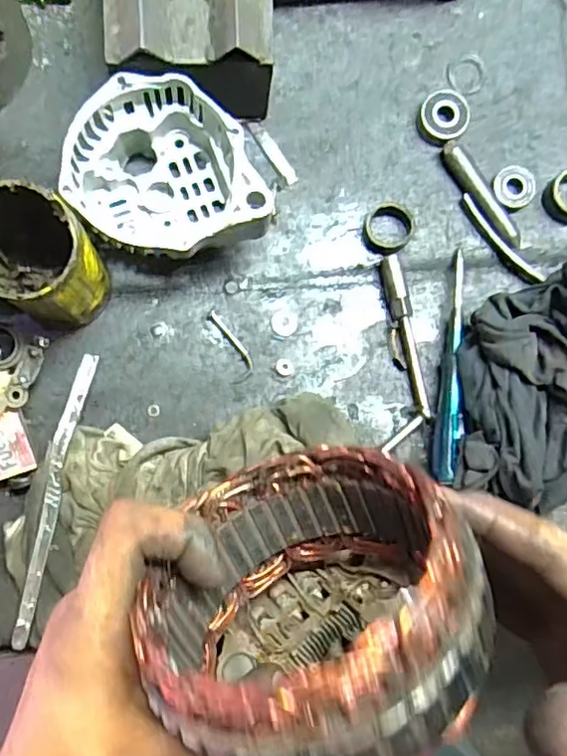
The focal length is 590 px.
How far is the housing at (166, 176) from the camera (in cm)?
45.1
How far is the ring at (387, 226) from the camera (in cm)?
48.4
